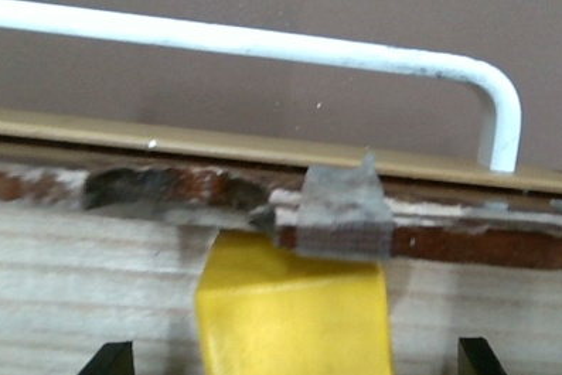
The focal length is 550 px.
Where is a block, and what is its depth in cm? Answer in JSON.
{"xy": [295, 343], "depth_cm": 13.7}
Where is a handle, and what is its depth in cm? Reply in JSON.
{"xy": [210, 38], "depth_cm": 14.2}
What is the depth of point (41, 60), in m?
0.282
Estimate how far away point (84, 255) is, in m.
0.180
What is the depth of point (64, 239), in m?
0.178
